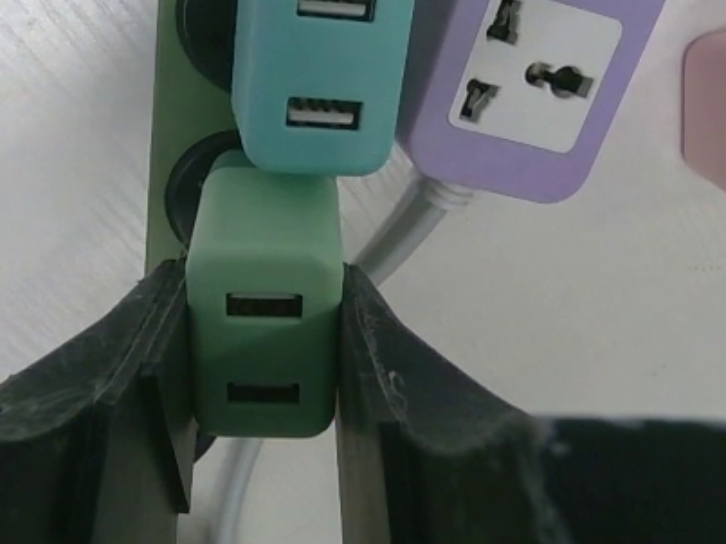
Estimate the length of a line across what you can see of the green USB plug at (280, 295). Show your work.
Real size ≈ 2.5 cm
Edge pixels: (189, 292), (342, 298)
Size in pixels = √((342 - 189)² + (298 - 292)²) = 153 px
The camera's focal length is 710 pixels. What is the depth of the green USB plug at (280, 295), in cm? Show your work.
Distance = focal length · real size / size in pixels = 710 · 2.5 / 153 = 11.6 cm
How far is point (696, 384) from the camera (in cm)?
24.7
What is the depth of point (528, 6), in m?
0.159
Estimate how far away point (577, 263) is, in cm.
22.3
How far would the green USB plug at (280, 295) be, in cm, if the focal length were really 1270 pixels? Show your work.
Distance = focal length · real size / size in pixels = 1270 · 2.5 / 153 = 20.8 cm
